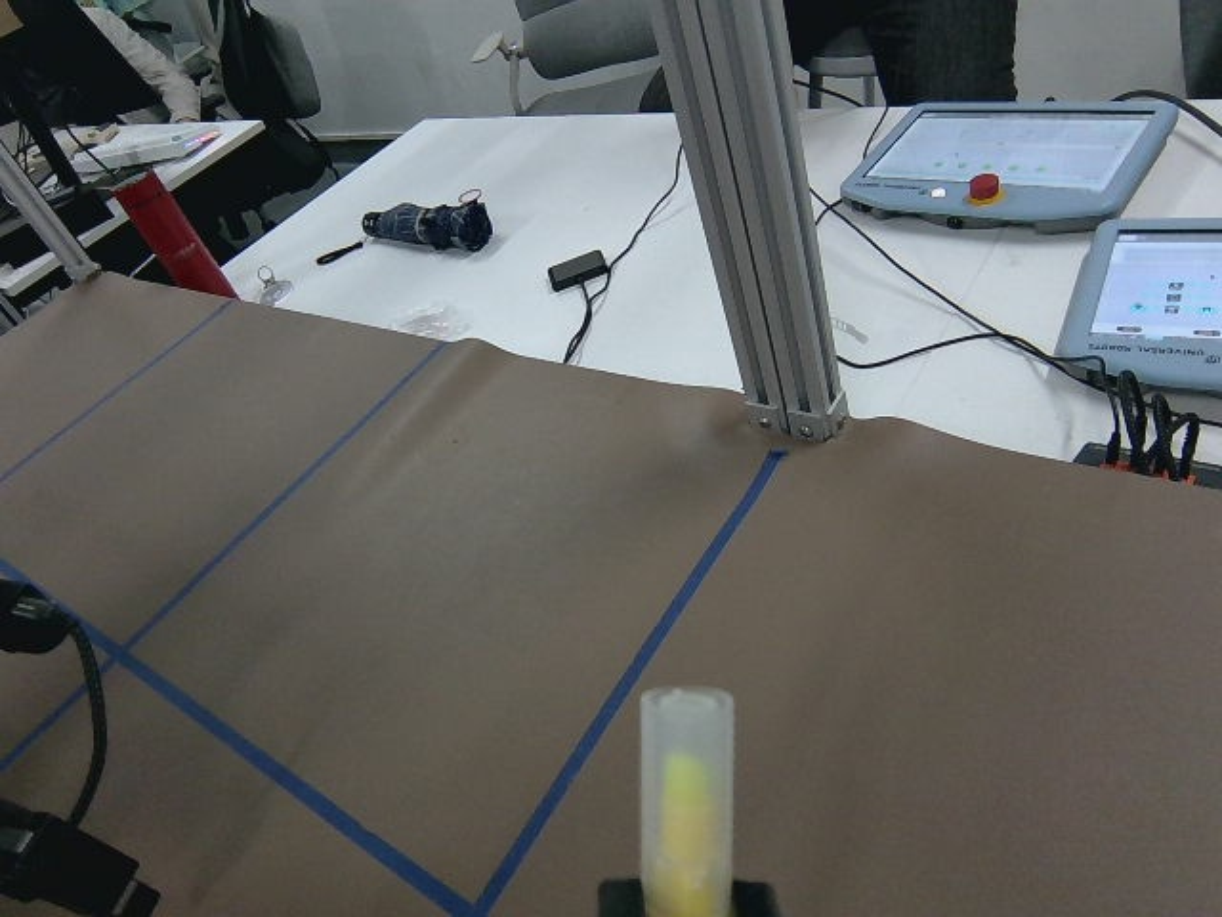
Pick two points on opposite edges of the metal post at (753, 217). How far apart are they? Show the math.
True size ≈ 6.4 cm
Edges: (704, 225), (810, 208)
Size in pixels = √((810 - 704)² + (225 - 208)²) = 107 px
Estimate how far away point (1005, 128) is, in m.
1.002
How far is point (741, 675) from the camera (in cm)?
51.0
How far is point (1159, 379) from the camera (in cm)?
67.5
